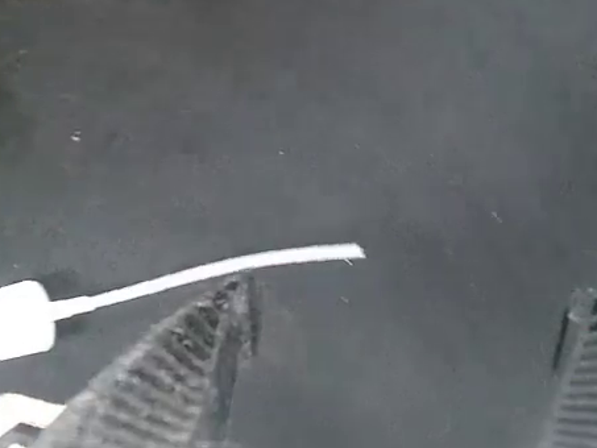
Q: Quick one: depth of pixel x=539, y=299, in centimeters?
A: Approx. 23.8 centimeters
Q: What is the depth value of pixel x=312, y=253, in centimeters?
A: Approx. 22.0 centimeters
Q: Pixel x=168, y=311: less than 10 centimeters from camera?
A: No
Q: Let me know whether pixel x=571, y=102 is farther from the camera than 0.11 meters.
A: Yes
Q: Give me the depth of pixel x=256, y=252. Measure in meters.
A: Approx. 0.216 meters
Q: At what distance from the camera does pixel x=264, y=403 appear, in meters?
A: Approx. 0.225 meters
